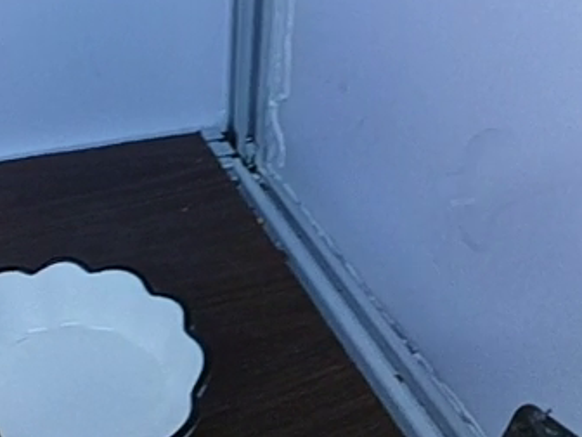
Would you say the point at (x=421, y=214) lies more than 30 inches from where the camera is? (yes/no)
No.
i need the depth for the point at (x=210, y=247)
~15 inches.
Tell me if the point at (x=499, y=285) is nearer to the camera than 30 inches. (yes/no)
Yes.
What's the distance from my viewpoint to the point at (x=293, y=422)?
~11 inches.
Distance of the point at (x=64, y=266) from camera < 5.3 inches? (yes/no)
No.
